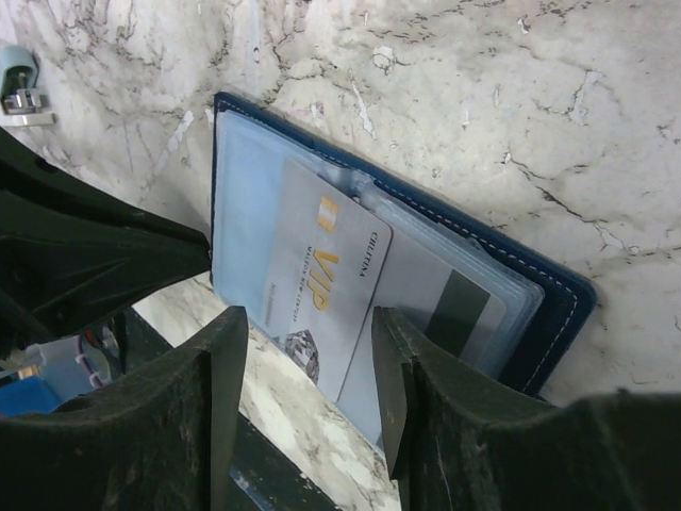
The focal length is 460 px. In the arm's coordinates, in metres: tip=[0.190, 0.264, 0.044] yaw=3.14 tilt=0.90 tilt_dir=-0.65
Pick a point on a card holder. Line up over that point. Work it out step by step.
Card holder: at (568, 302)
Spot straight below the gripper: (353, 295)
Error right in the image ≈ 0.067 m
Error up in the image ≈ 0.017 m
Image right, in the arm's axes = (cos(yaw), sin(yaw)) = (cos(3.14), sin(3.14)) = (-1.000, 0.002)
Image up, in the arm's axes = (-sin(yaw), cos(yaw)) = (-0.002, -1.000)
Move = error right · image right + error up · image up = 0.067 · (-1.000, 0.002) + 0.017 · (-0.002, -1.000) = (-0.067, -0.017) m
New position = tip + move = (0.190, 0.264) + (-0.067, -0.017) = (0.123, 0.247) m
Length of the move = √((-0.067)² + (-0.017)²) = 0.069 m
Lined up before the move (within 0.02 m)? 0.069 ≥ 0.02, so no
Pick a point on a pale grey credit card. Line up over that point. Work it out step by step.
Pale grey credit card: at (333, 238)
Spot straight below the gripper: (353, 295)
Error right in the image ≈ -0.009 m
Error up in the image ≈ 0.018 m
Image right, in the arm's axes = (cos(yaw), sin(yaw)) = (cos(3.14), sin(3.14)) = (-1.000, 0.002)
Image up, in the arm's axes = (-sin(yaw), cos(yaw)) = (-0.002, -1.000)
Move = error right · image right + error up · image up = -0.009 · (-1.000, 0.002) + 0.018 · (-0.002, -1.000) = (0.009, -0.018) m
New position = tip + move = (0.190, 0.264) + (0.009, -0.018) = (0.199, 0.246) m
Length of the move = √(0.009² + (-0.018)²) = 0.02012 m
Lined up before the move (within 0.02 m)? 0.02012 ≥ 0.02, so no
